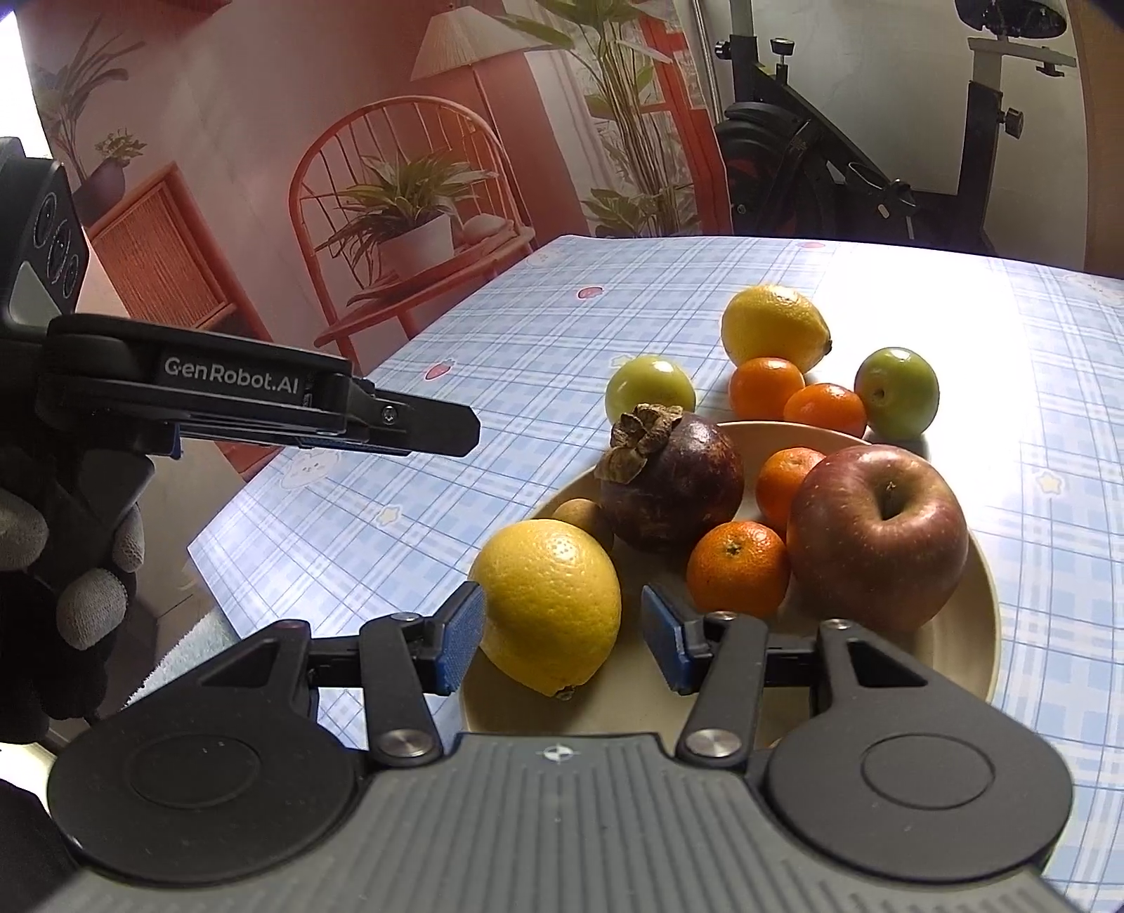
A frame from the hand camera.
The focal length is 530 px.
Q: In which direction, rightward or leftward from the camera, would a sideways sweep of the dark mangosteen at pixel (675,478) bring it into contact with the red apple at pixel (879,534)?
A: rightward
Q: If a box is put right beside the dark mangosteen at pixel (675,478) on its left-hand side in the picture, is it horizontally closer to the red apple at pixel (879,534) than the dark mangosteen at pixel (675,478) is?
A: no
